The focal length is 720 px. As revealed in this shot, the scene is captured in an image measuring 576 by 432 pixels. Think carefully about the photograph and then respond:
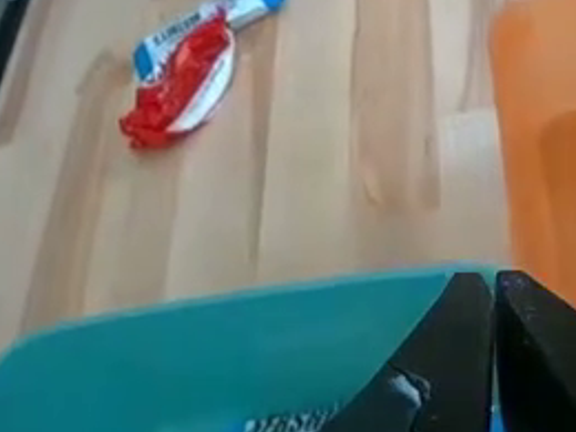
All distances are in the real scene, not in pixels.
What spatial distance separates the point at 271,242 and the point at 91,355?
0.099m

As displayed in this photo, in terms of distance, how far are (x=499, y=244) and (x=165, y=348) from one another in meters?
0.134

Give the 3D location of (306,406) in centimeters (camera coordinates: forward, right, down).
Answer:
(28.6, 0.9, 7.4)

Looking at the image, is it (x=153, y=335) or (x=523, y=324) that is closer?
(x=523, y=324)

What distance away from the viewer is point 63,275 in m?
0.382

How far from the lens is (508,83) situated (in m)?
0.254

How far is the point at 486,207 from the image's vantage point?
11.74 inches

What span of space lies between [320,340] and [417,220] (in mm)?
88

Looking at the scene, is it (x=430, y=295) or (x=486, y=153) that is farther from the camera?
(x=486, y=153)

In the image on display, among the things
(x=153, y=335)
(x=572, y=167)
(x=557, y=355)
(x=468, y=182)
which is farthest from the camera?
(x=468, y=182)

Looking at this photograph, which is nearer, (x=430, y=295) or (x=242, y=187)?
(x=430, y=295)

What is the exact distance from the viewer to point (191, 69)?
38.8 centimetres

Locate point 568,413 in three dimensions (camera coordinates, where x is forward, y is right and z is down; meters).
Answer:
(0.067, 0.027, 0.019)

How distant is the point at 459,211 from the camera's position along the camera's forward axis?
30.2 cm

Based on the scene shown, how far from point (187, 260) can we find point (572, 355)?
29.0 cm

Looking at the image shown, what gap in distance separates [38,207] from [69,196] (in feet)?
0.061

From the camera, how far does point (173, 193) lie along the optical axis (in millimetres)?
377

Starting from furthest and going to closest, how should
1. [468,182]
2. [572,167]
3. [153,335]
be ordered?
1. [468,182]
2. [572,167]
3. [153,335]

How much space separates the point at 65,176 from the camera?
41.7 cm

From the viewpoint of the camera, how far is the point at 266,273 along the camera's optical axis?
0.331 metres

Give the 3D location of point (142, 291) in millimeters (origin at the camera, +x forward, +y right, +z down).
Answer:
(356, -64, 35)

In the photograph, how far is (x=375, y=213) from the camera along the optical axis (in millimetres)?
321

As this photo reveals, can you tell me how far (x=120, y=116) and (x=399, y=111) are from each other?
16.4 cm
